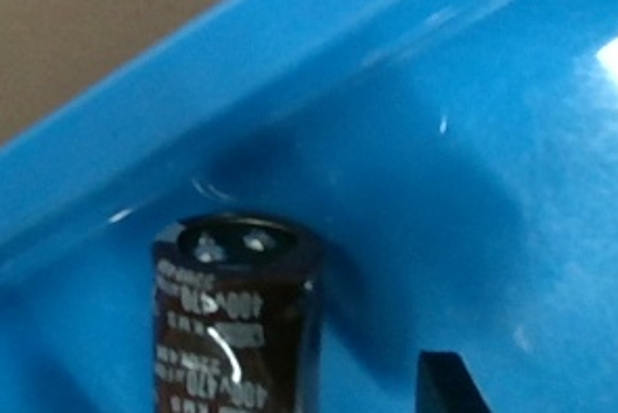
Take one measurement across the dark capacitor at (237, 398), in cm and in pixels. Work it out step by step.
Real size: about 2.6 cm
Edge pixels: (156, 398), (313, 398)
Size in the image = 313 - 156 = 157 px
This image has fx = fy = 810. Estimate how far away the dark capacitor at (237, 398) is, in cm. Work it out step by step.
Distance from the camera = focal length * real size / size in the image = 810 * 2.6 / 157 = 13.4 cm
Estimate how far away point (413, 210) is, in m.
0.146
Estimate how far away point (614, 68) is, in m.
0.134
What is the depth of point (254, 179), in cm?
15.0
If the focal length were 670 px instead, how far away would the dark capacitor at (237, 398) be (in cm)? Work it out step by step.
Distance from the camera = focal length * real size / size in the image = 670 * 2.6 / 157 = 11.1 cm
